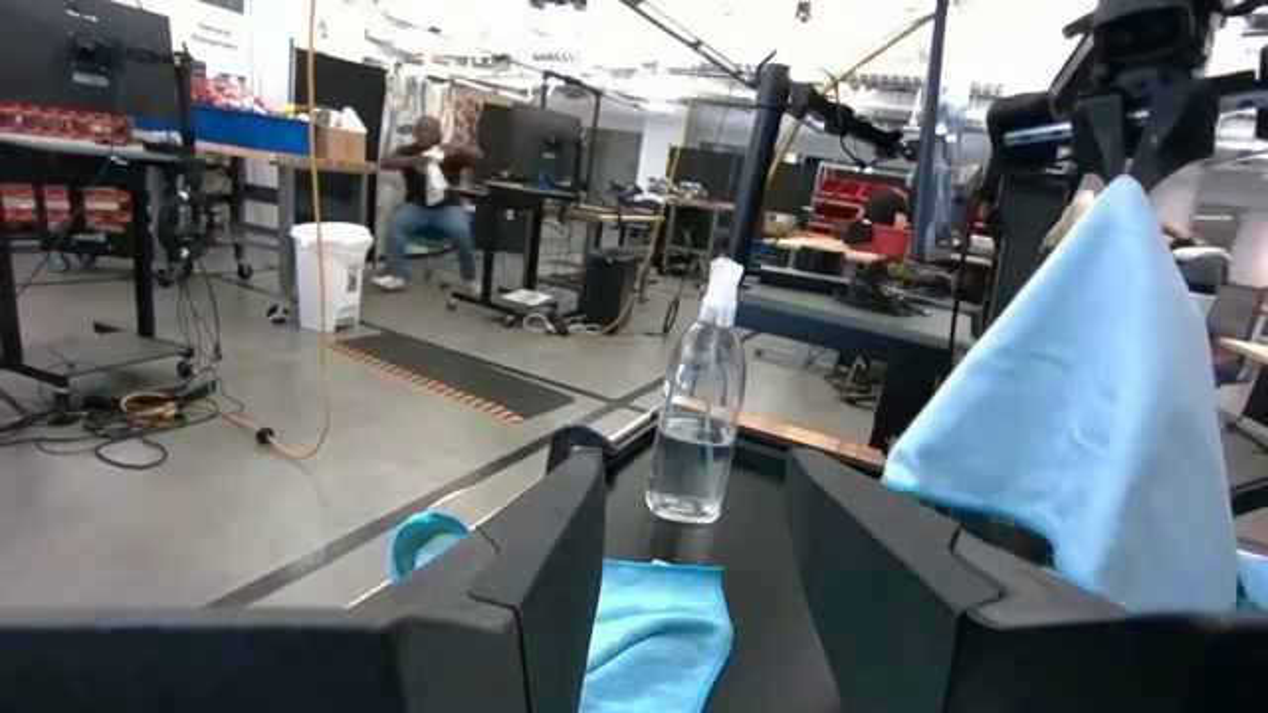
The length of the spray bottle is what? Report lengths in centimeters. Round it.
25 cm
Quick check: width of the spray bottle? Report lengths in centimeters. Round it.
7 cm
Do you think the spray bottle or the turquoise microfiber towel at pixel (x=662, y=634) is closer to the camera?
The turquoise microfiber towel
